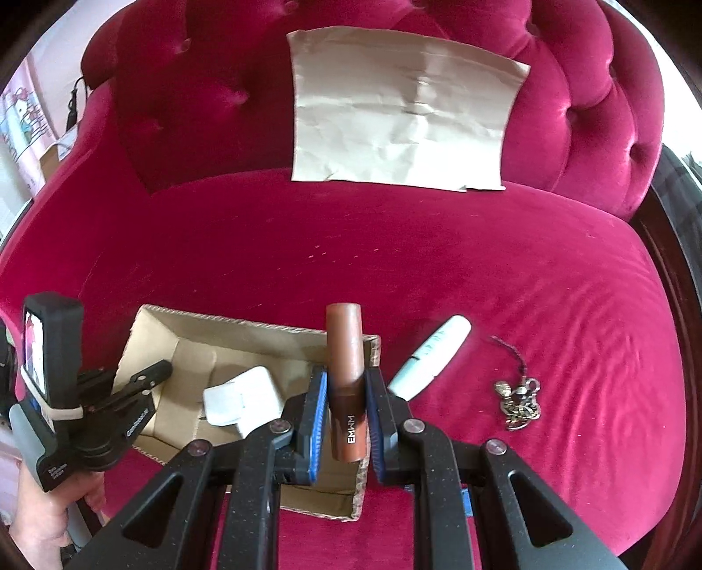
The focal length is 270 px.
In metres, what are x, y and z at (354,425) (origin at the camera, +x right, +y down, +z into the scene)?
(0.002, 0.057, 0.100)

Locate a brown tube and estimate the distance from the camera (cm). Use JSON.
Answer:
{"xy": [347, 364], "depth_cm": 10.7}

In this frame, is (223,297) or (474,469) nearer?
(474,469)

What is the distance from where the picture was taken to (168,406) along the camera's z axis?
0.664 feet

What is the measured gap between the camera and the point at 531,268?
0.877 ft

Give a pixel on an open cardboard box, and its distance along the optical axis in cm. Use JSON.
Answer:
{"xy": [149, 333], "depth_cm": 19.9}

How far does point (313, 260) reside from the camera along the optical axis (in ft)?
0.948

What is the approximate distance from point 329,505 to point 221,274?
0.852 feet

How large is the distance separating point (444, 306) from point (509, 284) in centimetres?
8.5

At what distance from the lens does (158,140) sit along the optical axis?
1.212 ft

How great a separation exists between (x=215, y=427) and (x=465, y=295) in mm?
271

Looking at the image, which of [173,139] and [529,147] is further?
[173,139]

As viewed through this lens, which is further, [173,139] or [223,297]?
[173,139]

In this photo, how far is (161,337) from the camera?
21.6cm

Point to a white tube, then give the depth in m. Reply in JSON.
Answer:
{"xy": [432, 355], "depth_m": 0.208}

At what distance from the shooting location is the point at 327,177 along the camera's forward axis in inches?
14.30

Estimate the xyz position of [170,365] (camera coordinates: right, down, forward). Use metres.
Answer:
(-0.183, 0.079, 0.221)

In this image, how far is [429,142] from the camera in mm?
342

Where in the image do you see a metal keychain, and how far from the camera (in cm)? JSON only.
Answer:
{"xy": [518, 401], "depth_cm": 18.9}

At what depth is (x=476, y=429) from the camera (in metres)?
0.190
